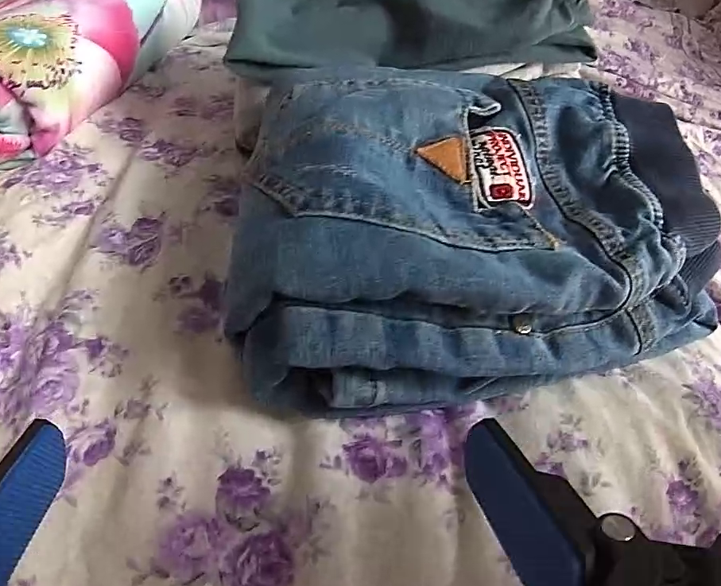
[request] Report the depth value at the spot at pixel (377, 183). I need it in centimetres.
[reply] It's 17.0 cm away.
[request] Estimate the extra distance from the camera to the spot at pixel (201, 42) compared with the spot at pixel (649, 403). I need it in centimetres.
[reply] My estimate is 35.6 cm.
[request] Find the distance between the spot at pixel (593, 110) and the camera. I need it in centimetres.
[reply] Depth: 21.7 cm.
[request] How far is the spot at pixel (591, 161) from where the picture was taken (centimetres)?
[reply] I'd say 21.3 cm.
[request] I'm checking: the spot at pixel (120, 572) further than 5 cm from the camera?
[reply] Yes
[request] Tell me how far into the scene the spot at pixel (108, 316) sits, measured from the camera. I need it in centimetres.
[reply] The camera is 19.1 cm from the spot at pixel (108, 316).
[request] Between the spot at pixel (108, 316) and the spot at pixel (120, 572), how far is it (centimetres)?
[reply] roughly 11.3 cm
